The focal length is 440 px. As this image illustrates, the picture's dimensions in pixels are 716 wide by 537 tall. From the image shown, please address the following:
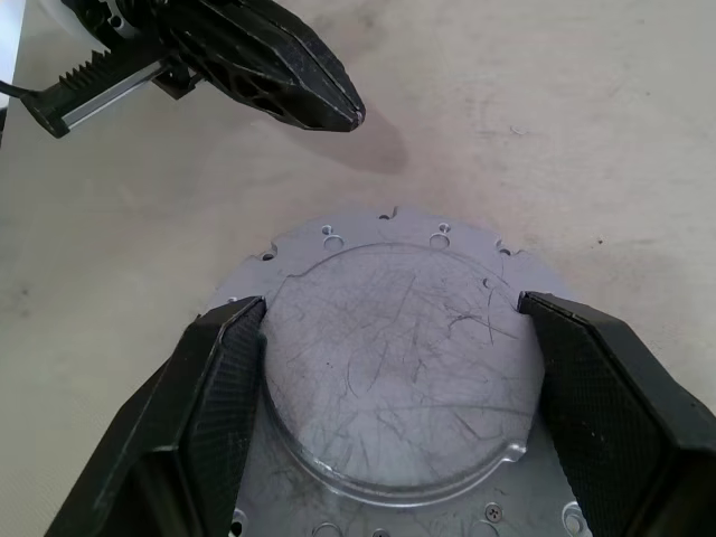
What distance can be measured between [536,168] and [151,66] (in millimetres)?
146

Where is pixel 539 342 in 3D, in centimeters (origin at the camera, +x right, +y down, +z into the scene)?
(3.8, 1.5, 9.0)

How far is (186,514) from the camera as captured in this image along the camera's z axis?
0.061 m

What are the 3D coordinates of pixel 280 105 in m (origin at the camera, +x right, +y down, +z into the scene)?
(-0.024, -0.053, 0.142)

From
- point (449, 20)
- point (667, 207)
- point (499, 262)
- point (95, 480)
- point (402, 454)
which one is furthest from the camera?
point (449, 20)

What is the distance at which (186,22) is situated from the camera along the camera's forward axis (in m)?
0.143

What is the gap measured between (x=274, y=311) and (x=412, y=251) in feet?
0.116

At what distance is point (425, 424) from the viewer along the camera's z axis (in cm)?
8.2

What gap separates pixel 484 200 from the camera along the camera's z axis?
16.4cm

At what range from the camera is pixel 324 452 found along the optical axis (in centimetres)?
7.9

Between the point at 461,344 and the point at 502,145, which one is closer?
the point at 461,344

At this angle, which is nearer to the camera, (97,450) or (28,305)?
(97,450)

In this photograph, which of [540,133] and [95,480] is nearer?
[95,480]

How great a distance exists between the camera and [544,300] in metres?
0.092

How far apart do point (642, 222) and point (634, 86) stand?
0.231 feet

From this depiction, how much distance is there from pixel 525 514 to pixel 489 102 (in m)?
0.165

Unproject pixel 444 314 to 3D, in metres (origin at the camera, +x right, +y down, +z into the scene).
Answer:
(0.019, 0.010, 0.095)

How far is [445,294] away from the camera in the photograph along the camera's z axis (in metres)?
0.098

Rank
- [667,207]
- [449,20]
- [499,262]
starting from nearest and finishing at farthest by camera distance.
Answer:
[499,262]
[667,207]
[449,20]

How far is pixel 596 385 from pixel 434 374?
0.029 meters

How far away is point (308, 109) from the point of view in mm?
138

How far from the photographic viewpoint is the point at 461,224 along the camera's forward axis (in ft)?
0.374

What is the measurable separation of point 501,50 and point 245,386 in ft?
0.630
